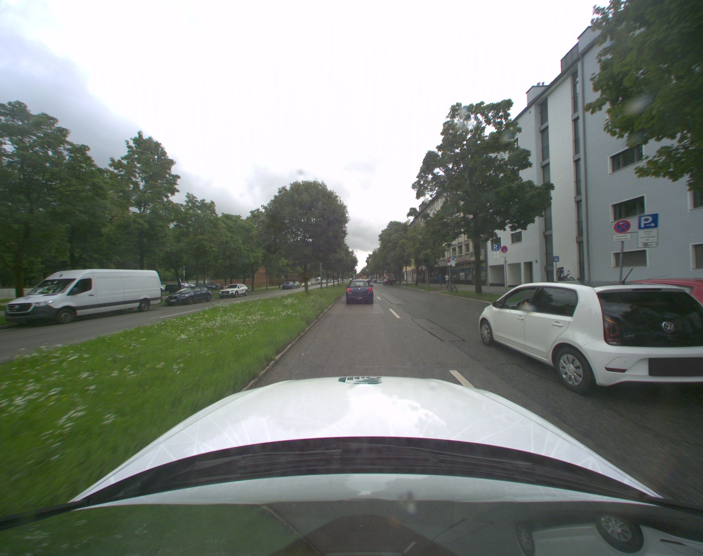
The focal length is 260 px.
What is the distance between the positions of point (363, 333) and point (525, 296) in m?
4.00

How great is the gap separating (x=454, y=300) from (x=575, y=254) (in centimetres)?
1003

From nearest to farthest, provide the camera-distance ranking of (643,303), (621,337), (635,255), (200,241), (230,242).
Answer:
(621,337)
(643,303)
(635,255)
(200,241)
(230,242)

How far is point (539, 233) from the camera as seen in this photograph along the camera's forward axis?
72.4ft

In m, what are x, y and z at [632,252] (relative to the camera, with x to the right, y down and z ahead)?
(15.65, -1.32, 14.93)

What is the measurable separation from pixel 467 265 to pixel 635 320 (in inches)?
1382

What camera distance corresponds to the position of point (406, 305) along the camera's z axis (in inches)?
591

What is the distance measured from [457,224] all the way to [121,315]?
852 inches

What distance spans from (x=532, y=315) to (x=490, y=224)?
15384 mm

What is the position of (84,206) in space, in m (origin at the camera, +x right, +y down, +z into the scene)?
(-13.73, -3.48, 13.29)

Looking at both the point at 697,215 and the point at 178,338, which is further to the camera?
the point at 697,215

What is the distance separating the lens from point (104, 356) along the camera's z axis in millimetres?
4606

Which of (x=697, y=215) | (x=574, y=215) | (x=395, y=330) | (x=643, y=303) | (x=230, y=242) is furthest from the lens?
(x=230, y=242)

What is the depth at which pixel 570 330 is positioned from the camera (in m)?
3.56

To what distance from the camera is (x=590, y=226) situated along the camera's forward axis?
1729 cm

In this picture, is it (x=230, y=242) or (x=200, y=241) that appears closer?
(x=200, y=241)

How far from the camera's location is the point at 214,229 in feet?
90.0

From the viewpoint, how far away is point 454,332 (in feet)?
23.7

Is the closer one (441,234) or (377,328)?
(377,328)

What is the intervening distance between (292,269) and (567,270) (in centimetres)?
5288

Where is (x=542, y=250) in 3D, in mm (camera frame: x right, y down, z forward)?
(15463, -2084, 21891)

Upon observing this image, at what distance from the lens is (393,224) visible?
5417cm

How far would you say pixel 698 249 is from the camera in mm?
12112
